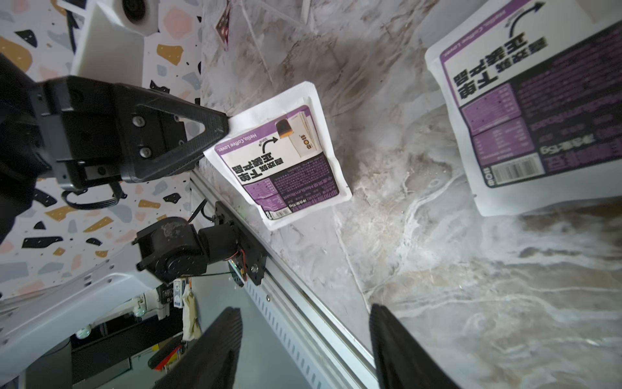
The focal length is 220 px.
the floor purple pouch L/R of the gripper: right
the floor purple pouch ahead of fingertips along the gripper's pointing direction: 6.5 cm
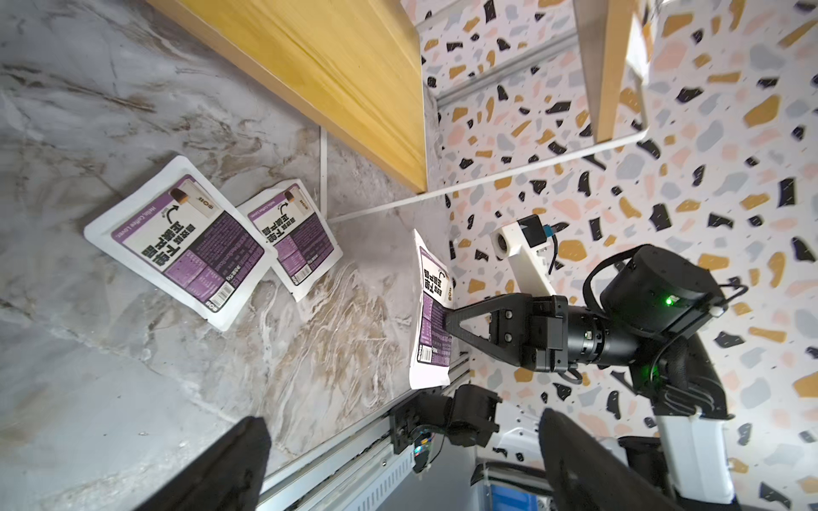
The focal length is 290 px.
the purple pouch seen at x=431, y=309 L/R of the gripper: right
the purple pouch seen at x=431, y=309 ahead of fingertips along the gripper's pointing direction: 14.1 cm
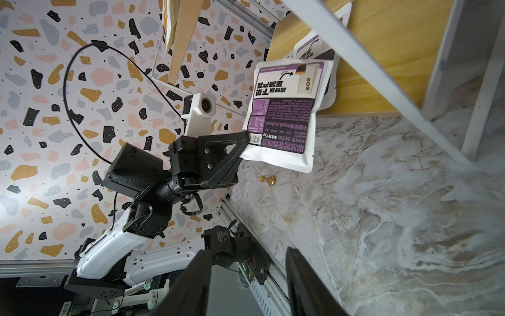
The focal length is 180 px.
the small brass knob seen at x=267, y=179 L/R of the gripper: right
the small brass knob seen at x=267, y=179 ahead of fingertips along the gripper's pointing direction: 37.5 cm
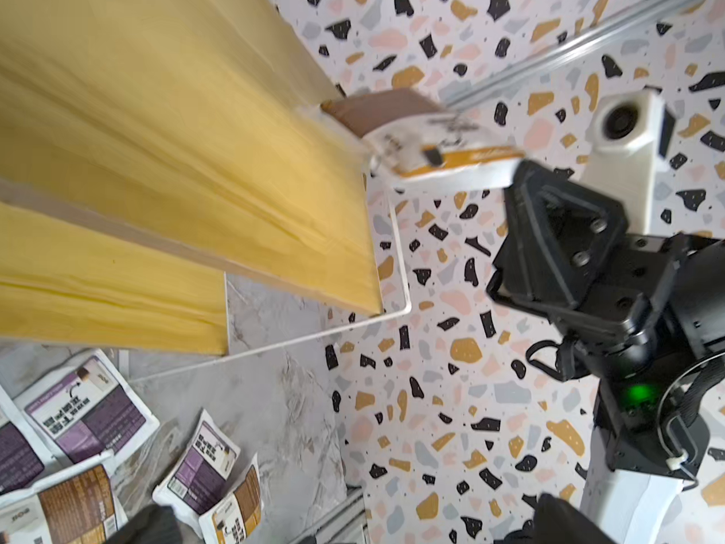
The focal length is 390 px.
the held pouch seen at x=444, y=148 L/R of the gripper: right
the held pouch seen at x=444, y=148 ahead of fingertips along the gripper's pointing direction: 11.4 cm
